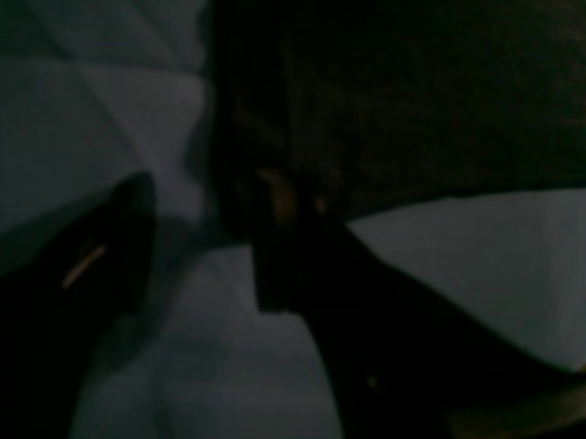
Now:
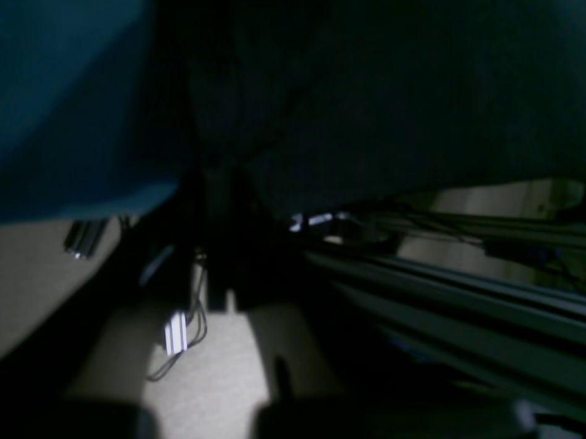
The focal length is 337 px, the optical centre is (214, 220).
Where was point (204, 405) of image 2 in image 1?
out of view
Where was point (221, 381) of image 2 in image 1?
out of view
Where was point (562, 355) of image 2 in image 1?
out of view
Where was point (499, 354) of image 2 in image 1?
out of view
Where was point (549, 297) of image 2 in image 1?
out of view
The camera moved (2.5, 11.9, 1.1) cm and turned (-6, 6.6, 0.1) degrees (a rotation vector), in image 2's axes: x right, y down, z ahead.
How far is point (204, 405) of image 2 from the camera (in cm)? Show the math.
Same point in image 1: out of view, so can't triangulate
Depth ≈ 98.6 cm
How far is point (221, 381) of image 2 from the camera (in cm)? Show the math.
Same point in image 1: out of view, so can't triangulate
Depth ≈ 100.4 cm
